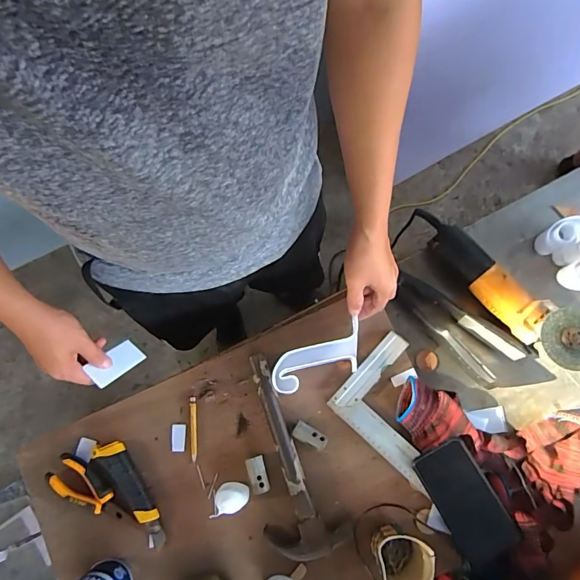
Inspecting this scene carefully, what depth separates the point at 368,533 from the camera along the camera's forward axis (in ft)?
1.794

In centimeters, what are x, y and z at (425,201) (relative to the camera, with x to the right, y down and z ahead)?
(50.0, -31.7, 150.3)

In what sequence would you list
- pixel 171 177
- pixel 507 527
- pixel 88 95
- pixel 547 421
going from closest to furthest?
pixel 88 95
pixel 171 177
pixel 507 527
pixel 547 421

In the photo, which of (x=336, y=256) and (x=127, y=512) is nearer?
(x=127, y=512)

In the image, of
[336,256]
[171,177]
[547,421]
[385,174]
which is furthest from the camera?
[336,256]

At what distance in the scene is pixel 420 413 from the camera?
1.886 feet

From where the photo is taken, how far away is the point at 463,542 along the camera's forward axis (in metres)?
0.530

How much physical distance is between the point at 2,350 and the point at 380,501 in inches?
55.04

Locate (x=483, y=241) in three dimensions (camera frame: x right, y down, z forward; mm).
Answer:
(323, -78, 672)

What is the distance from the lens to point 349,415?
591mm

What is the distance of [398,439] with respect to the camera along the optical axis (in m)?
0.578

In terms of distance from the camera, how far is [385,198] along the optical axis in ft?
1.622

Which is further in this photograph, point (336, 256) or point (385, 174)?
point (336, 256)

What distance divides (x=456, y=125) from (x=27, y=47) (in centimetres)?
143.8

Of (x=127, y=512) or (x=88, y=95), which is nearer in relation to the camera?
(x=88, y=95)

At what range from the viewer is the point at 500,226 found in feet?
2.228

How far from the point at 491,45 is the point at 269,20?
124.4 centimetres

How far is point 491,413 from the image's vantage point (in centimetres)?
60.3

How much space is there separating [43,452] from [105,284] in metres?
0.279

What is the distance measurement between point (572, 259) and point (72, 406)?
145.2 centimetres

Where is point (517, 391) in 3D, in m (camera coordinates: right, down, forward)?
(0.357, 0.160, 0.613)

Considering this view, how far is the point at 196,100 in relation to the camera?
283 mm

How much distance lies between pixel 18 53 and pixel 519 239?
0.696m
